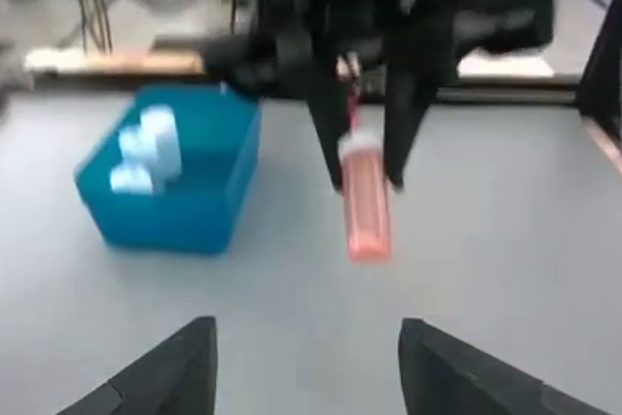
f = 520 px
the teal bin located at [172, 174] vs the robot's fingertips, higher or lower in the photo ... higher
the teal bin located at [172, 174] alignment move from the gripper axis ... 9.9 cm to the left, 4.7 cm down
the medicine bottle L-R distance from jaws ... 4.0 cm to the right
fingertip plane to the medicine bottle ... 14.6 cm
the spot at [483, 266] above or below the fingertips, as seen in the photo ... above
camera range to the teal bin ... 50.5 cm
